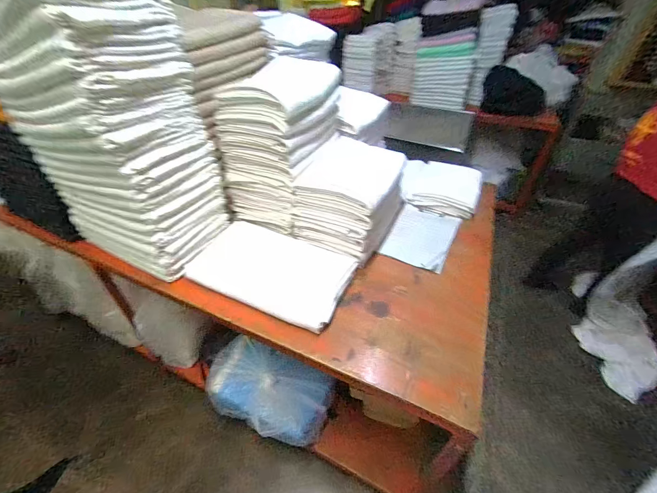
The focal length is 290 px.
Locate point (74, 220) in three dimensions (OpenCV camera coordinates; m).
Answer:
(-0.799, -0.081, 0.921)

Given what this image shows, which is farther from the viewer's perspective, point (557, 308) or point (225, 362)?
point (557, 308)

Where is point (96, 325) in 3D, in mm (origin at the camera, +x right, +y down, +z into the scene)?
(-1152, 390, 1455)

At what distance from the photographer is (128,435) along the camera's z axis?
1312 millimetres

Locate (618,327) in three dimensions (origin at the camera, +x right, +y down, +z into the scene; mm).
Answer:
(1701, 476, 1718)

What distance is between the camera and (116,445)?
129.2cm

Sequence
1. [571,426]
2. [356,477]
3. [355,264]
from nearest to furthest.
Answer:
[355,264] < [356,477] < [571,426]

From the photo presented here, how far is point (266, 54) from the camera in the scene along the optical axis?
1019mm

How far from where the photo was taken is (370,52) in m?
2.349

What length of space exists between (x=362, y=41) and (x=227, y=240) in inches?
86.12

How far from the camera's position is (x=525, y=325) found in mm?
2103

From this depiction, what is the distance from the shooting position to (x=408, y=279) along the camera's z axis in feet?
2.945

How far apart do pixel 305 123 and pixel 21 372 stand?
78.52 inches

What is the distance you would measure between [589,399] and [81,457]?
234.7 centimetres

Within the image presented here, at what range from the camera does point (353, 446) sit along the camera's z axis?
3.786 ft

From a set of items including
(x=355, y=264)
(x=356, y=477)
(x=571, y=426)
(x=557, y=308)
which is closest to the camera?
(x=355, y=264)

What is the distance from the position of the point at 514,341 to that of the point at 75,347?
269.3 cm

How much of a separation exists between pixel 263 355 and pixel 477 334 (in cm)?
80.5

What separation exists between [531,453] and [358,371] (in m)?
1.101

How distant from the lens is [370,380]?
2.128ft

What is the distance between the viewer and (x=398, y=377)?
65.4 cm

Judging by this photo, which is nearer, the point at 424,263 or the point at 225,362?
the point at 424,263

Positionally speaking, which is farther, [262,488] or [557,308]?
[557,308]
